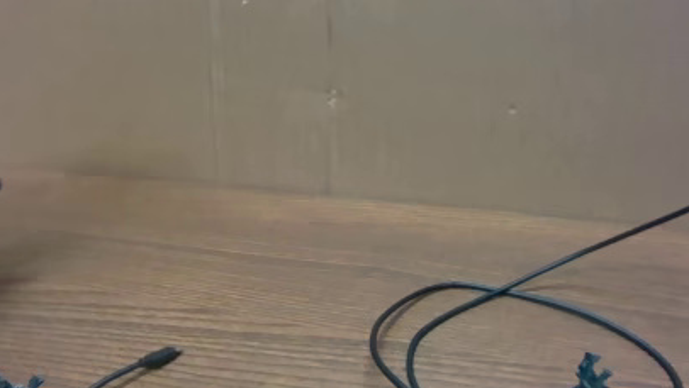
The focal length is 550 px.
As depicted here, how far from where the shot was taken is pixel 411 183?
0.641 m

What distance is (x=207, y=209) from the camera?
62.8cm

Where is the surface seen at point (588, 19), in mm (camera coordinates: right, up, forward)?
(231, 166, 545)

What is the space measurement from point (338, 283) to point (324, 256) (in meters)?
0.051

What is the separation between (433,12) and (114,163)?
454 millimetres

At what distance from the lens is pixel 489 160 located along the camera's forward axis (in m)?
0.612

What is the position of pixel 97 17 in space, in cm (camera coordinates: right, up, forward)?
(-30.4, 21.7, 66.0)

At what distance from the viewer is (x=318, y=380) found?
14.57 inches

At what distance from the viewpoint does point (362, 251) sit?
536 millimetres

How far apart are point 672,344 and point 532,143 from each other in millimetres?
250

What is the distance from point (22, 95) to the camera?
2.379 ft

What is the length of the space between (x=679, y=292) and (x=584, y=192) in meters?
0.152

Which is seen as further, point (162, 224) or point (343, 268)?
point (162, 224)

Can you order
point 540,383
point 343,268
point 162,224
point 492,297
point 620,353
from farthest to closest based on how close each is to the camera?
1. point 162,224
2. point 343,268
3. point 492,297
4. point 620,353
5. point 540,383

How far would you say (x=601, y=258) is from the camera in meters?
0.531

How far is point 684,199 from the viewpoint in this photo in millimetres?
581

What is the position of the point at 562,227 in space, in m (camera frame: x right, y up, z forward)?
(0.225, -0.036, 0.588)

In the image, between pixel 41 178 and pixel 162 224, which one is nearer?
pixel 162 224

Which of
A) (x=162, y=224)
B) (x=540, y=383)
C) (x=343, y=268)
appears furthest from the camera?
(x=162, y=224)

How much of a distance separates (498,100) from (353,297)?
0.885ft

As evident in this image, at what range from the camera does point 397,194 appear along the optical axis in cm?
64.9

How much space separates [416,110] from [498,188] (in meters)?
0.125

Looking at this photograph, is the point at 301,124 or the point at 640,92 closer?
the point at 640,92
